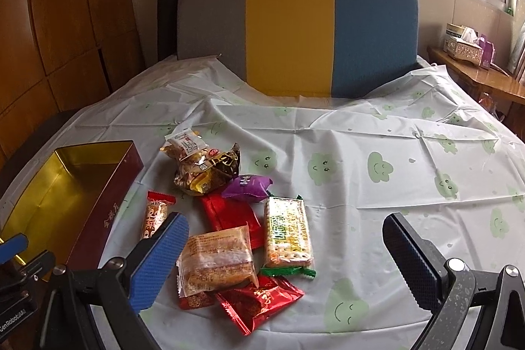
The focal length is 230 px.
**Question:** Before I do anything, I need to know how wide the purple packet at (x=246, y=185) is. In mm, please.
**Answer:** 34 mm

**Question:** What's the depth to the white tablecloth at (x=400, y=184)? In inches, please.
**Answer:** 13.0 in

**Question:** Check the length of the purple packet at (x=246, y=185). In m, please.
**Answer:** 0.052 m

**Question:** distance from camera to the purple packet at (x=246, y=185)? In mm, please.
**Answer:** 279 mm

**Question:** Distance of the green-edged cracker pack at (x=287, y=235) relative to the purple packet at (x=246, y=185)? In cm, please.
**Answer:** 7.8 cm

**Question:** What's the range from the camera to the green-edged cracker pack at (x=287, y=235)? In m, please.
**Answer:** 0.248 m

